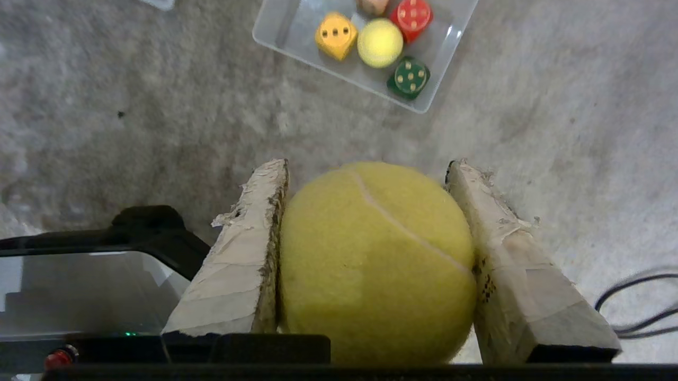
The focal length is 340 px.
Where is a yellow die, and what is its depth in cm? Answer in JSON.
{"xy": [334, 34], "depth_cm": 47.6}
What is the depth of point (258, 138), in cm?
55.8
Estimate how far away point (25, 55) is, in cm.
54.9
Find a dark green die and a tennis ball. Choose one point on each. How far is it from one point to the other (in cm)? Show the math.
Dark green die: at (408, 78), depth ~ 48.2 cm
Tennis ball: at (379, 42), depth ~ 47.0 cm
Gap across the image ~ 6.2 cm
Depth gap = 48.2 - 47.0 = 1.2 cm
Straight-line distance = sqrt(gap across the image**2 + depth gap**2) = sqrt(6.2**2 + 1.2**2) = 6.3 cm
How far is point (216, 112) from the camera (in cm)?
55.3
